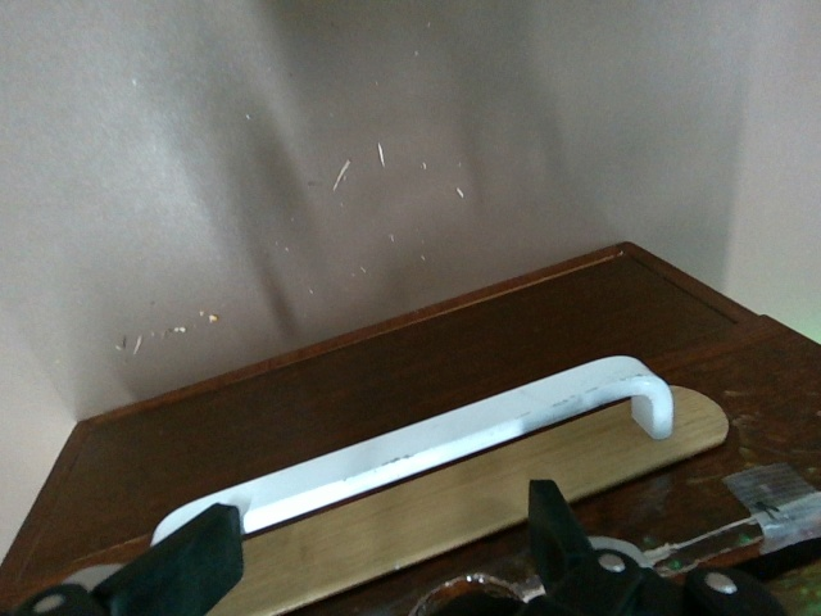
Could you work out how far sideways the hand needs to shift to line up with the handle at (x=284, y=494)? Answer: 1.2 in left.
